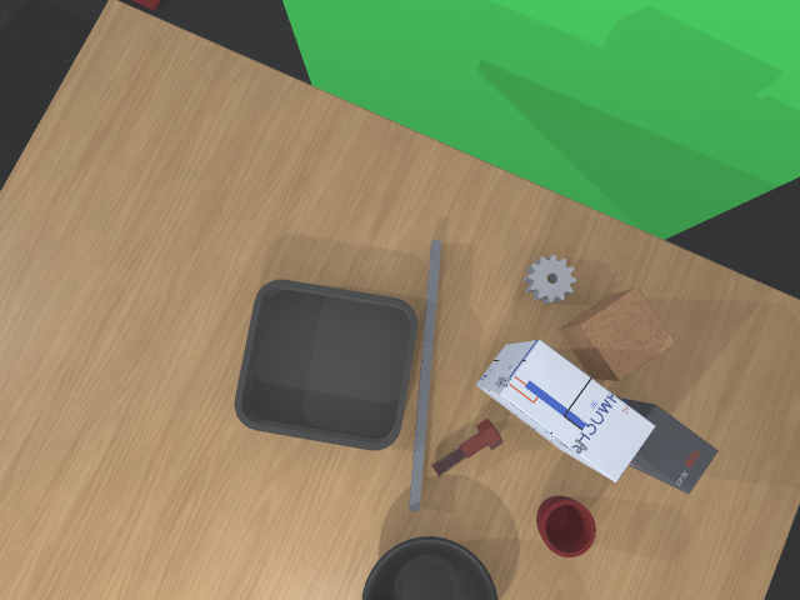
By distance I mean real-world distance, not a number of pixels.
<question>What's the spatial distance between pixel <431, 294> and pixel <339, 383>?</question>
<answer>about 13.2 centimeters</answer>
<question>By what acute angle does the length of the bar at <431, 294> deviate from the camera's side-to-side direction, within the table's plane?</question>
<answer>about 85 deg</answer>
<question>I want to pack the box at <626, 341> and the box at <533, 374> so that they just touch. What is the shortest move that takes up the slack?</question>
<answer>about 2.6 centimeters</answer>
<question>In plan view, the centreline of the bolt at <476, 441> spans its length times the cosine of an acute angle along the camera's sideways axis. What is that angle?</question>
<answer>about 33 deg</answer>
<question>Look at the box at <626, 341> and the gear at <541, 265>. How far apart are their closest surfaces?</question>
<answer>about 2.4 centimeters</answer>
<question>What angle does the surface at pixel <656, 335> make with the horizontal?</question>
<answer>about 0 deg</answer>
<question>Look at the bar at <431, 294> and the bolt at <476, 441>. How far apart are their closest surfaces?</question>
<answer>about 0.8 centimeters</answer>
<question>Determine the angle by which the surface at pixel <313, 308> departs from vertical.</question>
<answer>about 90 deg</answer>
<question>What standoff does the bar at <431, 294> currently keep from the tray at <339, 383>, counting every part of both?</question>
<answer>about 0.7 centimeters</answer>
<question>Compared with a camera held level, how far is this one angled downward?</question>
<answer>about 83 deg</answer>
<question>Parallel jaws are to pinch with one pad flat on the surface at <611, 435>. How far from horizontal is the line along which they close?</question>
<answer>about 90 deg</answer>
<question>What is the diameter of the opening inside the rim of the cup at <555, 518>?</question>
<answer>about 4.2 centimeters</answer>
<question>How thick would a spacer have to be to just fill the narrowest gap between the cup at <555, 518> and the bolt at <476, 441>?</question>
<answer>about 6.6 centimeters</answer>
